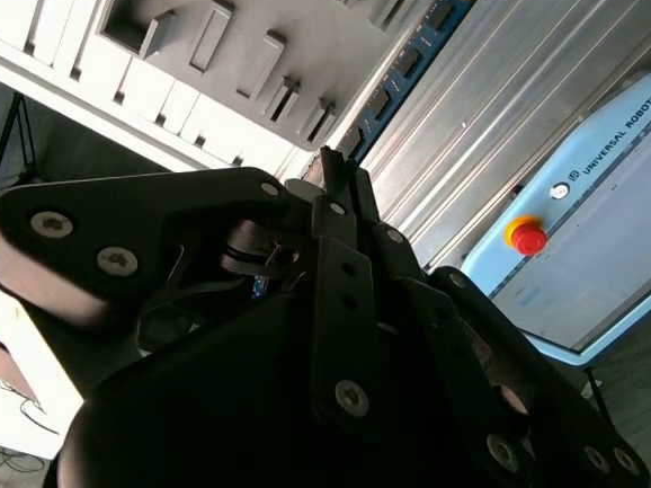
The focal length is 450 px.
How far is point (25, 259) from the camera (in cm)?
6.9
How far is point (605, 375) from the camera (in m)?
1.889
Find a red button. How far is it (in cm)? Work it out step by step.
Pixel: (525, 237)
Opposite edges: (516, 217), (534, 254)
Size in the image = sqrt((534 - 516)**2 + (254 - 217)**2) = 41 px
Actual size ~ 3.7 cm
Depth = focal length * actual size / size in the image = 450 * 3.7 / 41 = 40.6 cm
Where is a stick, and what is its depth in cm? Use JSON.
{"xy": [409, 59], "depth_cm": 16.0}
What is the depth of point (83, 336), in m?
0.072
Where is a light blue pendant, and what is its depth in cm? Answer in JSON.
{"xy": [589, 228], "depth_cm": 42.8}
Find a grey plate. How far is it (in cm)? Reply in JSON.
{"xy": [229, 15], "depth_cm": 34.3}
